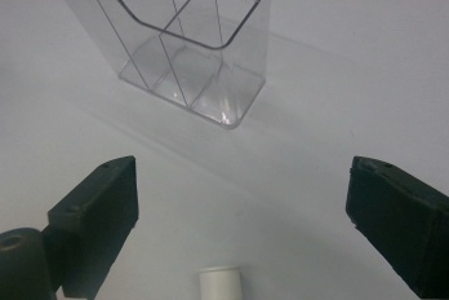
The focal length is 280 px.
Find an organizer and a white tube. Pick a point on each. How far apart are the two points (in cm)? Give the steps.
Organizer: at (192, 54), depth ≈ 15.4 cm
White tube: at (221, 289), depth ≈ 15.6 cm
Difference in the image plane ≈ 13.1 cm
Depth difference = 15.6 − 15.4 = 0.2 cm
Total distance = √(difference in the image plane² + depth difference²) = √(13.1² + 0.2²) = 13.1 cm
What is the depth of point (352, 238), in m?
0.18
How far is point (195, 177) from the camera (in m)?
0.21
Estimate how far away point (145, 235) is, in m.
0.20
